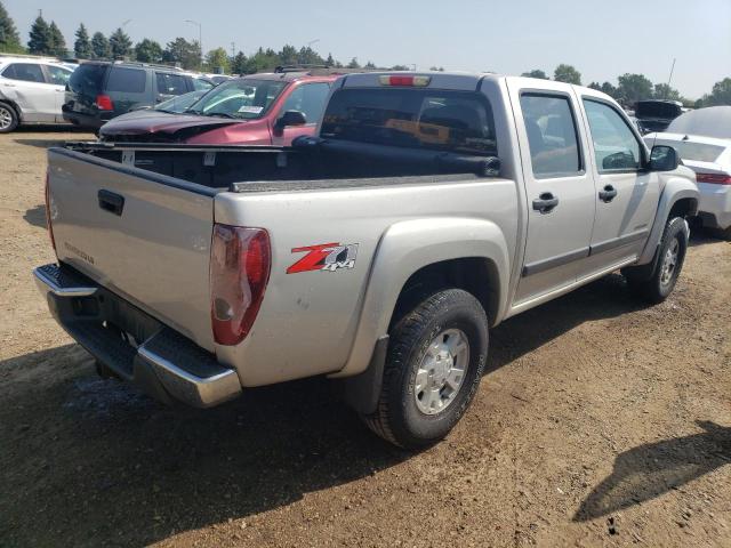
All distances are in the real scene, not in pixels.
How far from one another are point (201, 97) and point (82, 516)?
6812mm

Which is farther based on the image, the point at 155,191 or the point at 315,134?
the point at 315,134

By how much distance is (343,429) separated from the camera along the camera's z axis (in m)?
3.32

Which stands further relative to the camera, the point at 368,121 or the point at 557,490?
the point at 368,121

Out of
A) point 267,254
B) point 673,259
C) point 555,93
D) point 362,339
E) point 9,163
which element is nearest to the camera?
point 267,254

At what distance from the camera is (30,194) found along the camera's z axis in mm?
8156

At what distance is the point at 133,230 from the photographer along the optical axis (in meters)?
2.57

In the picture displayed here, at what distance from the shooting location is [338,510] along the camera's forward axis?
2.70m

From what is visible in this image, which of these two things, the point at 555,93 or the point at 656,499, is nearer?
the point at 656,499

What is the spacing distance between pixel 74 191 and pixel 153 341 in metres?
1.01

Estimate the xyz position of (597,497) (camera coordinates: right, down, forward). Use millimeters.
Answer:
(1135, 1090, 2898)

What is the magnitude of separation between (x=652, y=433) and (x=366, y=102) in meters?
2.81

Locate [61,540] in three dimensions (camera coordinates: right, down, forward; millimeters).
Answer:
(-1240, 1087, 2418)

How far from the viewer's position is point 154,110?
8.68m

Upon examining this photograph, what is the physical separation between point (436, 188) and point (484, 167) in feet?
1.88

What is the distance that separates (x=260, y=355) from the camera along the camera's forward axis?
2.34 m

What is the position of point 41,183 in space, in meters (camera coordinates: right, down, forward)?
(-4.90, -1.37, 8.98)

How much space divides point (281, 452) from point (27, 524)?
3.78ft

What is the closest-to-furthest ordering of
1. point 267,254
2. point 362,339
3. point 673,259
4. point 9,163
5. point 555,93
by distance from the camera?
1. point 267,254
2. point 362,339
3. point 555,93
4. point 673,259
5. point 9,163

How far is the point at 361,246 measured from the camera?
8.16 feet

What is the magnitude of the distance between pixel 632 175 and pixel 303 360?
3.33 m

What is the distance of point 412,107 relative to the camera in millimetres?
3898

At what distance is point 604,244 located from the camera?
4.41 metres
